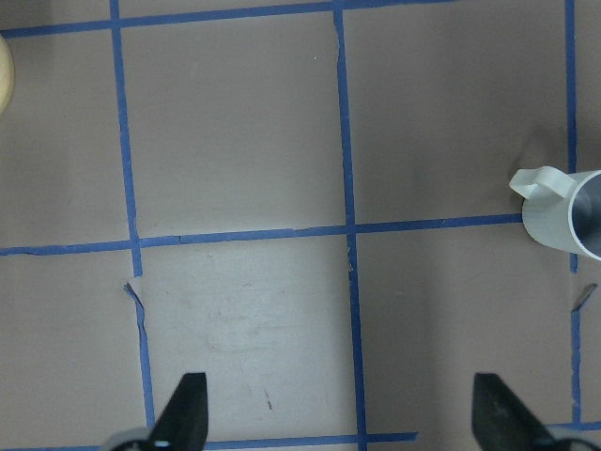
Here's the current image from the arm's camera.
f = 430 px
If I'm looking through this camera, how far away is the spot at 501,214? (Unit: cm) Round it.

47 cm

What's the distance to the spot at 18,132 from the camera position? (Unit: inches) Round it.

19 in

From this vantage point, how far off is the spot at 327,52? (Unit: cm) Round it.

46 cm

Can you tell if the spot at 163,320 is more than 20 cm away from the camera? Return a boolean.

true

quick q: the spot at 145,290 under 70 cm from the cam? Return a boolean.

true

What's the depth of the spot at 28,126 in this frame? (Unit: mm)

478 mm

